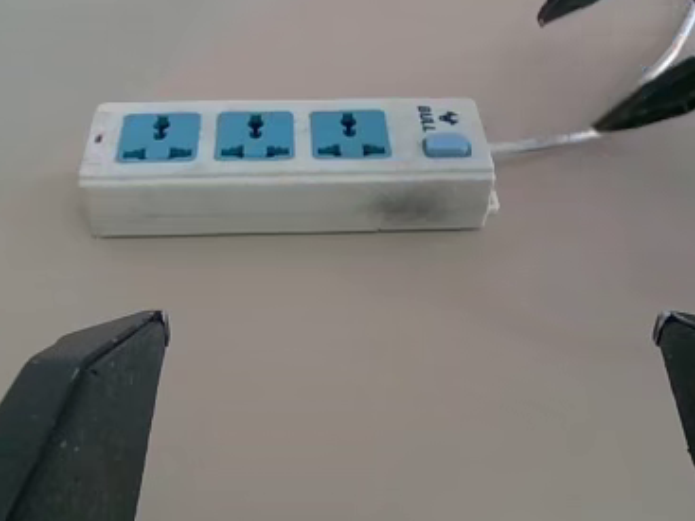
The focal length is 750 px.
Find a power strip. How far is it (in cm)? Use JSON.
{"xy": [349, 163], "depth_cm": 31.5}
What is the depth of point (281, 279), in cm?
30.6
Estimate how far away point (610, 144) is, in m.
0.38
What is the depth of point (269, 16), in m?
0.47
